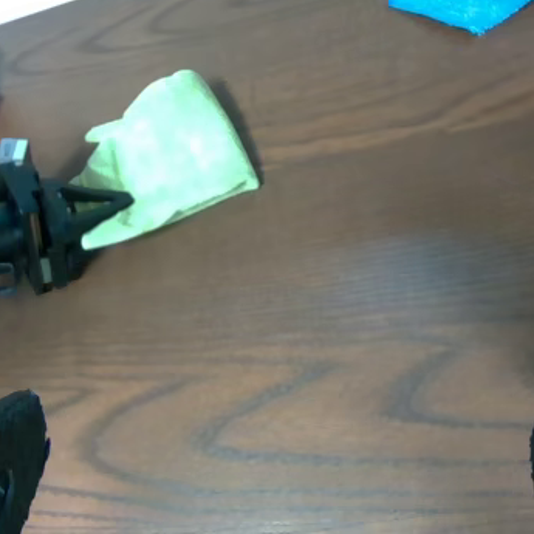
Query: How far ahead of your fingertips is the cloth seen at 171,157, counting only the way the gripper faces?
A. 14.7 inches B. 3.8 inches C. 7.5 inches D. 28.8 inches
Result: A. 14.7 inches
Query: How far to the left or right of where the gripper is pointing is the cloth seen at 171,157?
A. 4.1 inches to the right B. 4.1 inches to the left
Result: B. 4.1 inches to the left
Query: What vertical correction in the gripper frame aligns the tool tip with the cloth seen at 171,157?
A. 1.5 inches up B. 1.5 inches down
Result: B. 1.5 inches down
